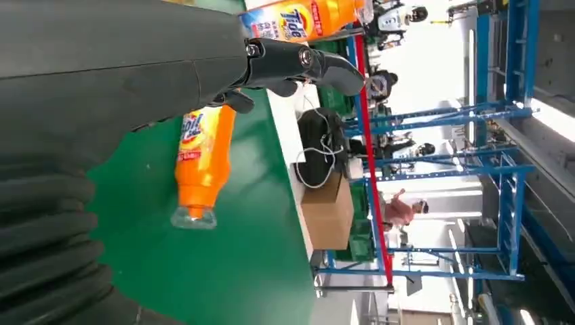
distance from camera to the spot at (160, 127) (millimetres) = 426
